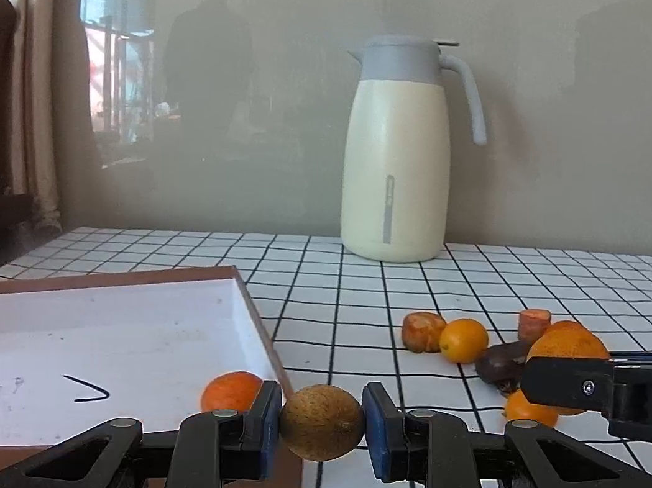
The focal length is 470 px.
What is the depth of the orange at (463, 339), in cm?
34.2
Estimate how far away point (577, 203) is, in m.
0.634
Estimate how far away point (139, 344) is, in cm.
33.3
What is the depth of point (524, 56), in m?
0.573
